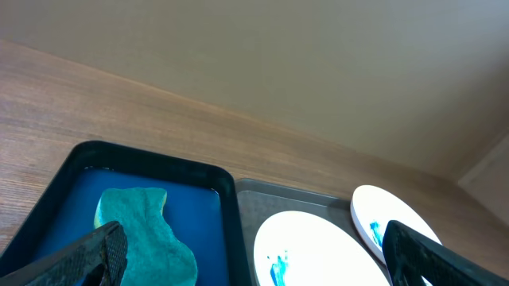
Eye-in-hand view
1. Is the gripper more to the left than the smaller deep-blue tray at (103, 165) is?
nope
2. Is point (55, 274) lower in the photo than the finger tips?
yep
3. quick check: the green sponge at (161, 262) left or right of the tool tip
left
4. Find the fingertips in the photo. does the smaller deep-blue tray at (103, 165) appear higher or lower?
higher
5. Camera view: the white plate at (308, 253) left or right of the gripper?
right
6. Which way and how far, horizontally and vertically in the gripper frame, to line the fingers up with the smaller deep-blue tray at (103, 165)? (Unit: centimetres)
left by 18.1 cm and down by 8.7 cm
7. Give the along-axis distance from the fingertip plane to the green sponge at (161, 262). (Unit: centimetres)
approximately 8.1 cm
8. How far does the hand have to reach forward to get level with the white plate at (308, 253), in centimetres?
approximately 16.9 cm
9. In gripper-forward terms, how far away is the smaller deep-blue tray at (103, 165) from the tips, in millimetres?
approximately 194 mm
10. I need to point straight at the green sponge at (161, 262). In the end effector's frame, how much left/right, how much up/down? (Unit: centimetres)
left by 7.9 cm and down by 11.6 cm
